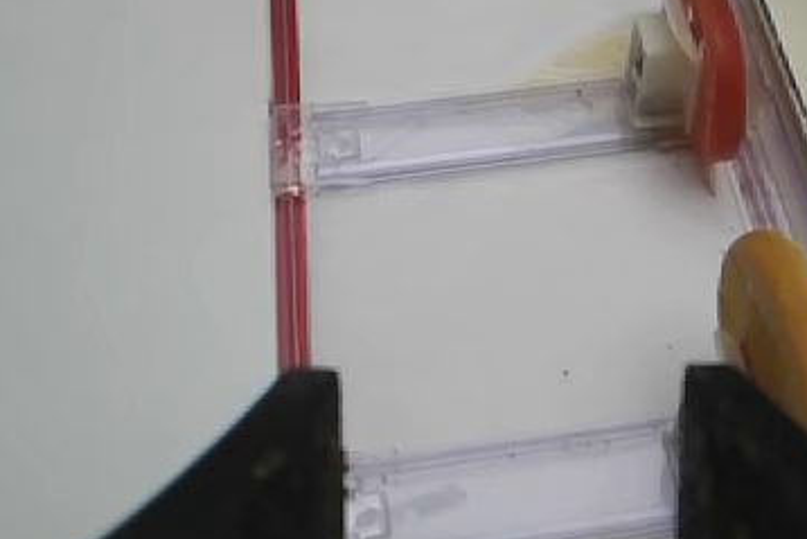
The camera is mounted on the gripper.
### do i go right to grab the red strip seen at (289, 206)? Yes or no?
No.

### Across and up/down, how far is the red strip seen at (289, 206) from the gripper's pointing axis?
76 mm left / 80 mm down.

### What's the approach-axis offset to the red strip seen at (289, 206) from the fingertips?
265 mm.

